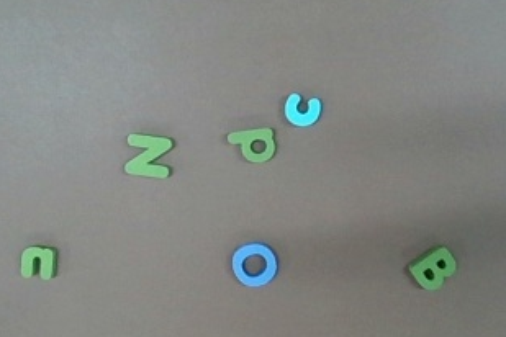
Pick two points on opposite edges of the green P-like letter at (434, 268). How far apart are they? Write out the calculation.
True size ≈ 3.3 cm
Endpoints: (416, 282), (452, 255)
Size in the image = √((452 − 416)² + (282 − 255)²) = 45 px
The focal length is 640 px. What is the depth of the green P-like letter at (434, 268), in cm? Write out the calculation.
Distance from the camera = focal length × true size ÷ size in the image = 640 × 3.3 ÷ 45 = 46.9 cm
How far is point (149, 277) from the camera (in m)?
0.481
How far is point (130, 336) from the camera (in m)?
0.488
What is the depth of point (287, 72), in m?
0.458
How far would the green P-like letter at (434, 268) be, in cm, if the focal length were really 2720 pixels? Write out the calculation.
Distance from the camera = focal length × true size ÷ size in the image = 2720 × 3.3 ÷ 45 = 199.5 cm
